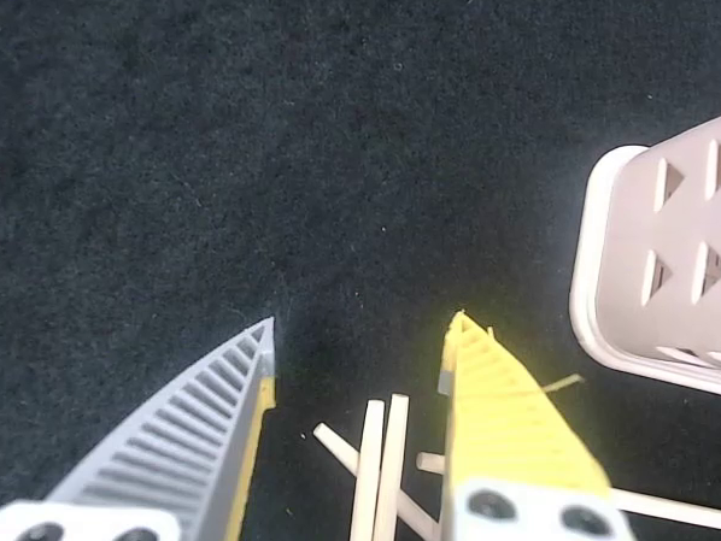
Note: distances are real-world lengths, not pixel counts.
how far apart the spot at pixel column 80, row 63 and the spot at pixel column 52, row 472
Just about 10.4 centimeters.
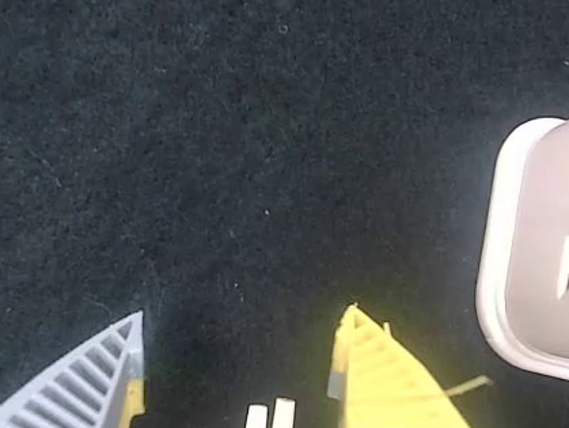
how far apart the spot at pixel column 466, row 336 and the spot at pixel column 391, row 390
Just about 6.9 centimeters.
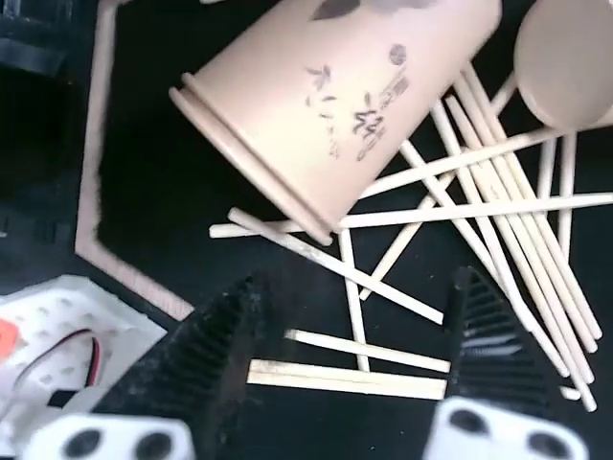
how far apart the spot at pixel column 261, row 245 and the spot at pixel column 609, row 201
Just about 18.7 centimeters.
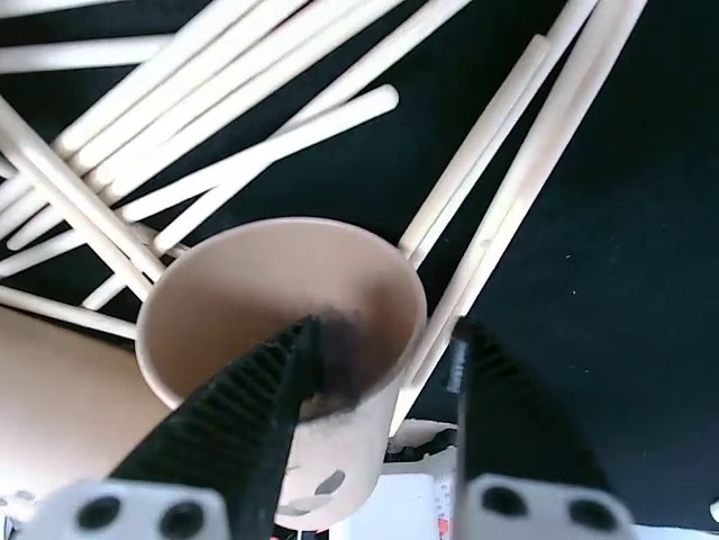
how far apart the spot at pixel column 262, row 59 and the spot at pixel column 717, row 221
Just about 14.4 centimeters.
